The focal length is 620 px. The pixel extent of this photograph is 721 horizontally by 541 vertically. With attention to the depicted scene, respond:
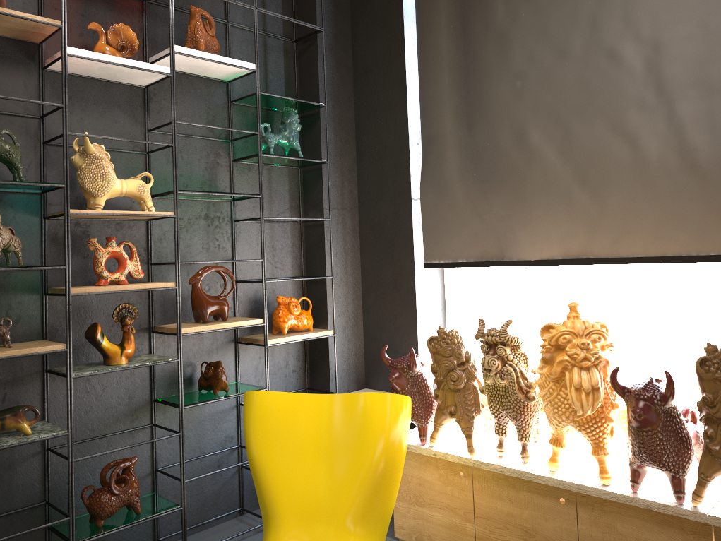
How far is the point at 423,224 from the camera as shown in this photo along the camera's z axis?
11.7 ft

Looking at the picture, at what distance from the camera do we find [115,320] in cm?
284

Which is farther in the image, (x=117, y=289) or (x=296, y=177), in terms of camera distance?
(x=296, y=177)

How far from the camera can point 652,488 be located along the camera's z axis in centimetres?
225

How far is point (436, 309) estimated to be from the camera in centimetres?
377

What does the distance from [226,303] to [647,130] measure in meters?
2.15

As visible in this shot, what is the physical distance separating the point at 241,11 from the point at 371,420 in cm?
250

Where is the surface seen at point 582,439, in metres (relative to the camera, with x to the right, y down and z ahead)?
(0.97, 0.73, 2.78)

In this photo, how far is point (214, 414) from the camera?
3.39 m

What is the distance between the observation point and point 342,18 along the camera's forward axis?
12.6ft

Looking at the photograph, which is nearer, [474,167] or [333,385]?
[474,167]

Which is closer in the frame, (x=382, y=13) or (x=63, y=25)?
(x=63, y=25)

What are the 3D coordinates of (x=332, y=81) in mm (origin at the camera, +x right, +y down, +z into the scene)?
(-170, -1166, 3786)

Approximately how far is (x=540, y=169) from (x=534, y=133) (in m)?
0.19

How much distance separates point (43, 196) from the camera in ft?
9.03

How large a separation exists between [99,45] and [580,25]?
223cm

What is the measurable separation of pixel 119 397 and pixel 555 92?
2.55 metres

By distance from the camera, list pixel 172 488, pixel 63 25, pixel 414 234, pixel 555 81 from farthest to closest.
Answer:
pixel 414 234 → pixel 172 488 → pixel 555 81 → pixel 63 25

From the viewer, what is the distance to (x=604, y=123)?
282 centimetres

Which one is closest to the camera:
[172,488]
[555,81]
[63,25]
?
[63,25]

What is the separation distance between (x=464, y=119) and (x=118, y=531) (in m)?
2.57

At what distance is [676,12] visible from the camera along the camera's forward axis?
258cm

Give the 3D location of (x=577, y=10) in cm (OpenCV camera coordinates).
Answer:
(102, -123, 287)
